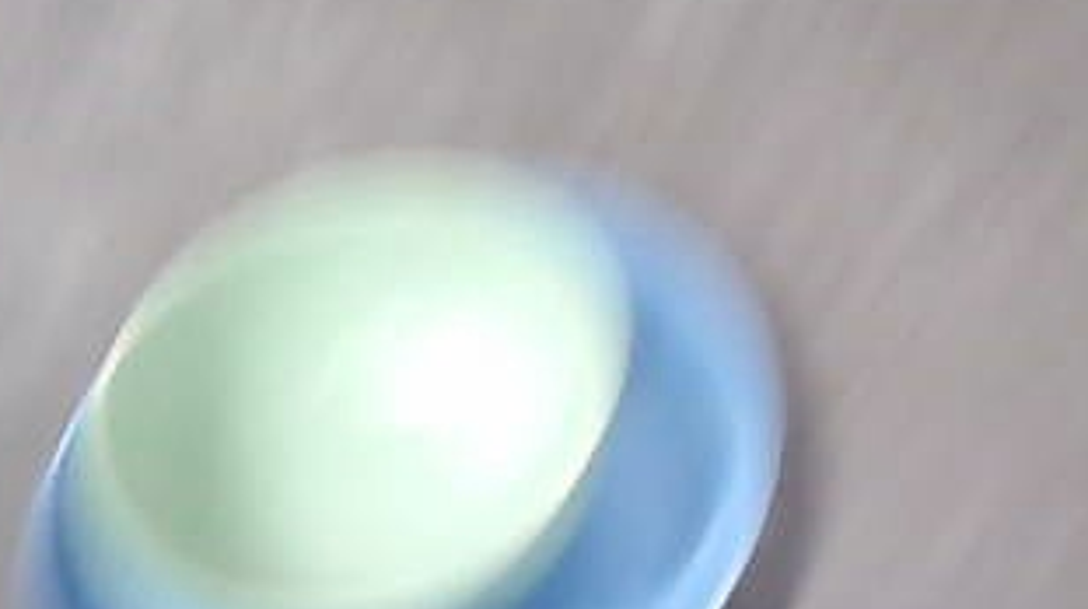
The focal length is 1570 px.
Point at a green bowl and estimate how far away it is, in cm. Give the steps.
Pixel: (351, 411)
Endpoints: (139, 307), (577, 482)
Size in the image = sqrt((577 - 139)^2 + (482 - 307)^2) = 472 px
Actual size ≈ 12.4 cm
Distance from the camera = focal length * actual size / size in the image = 1570 * 12.4 / 472 = 41.2 cm
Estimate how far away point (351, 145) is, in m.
0.53
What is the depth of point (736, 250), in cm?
48.9
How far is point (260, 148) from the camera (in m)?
0.54
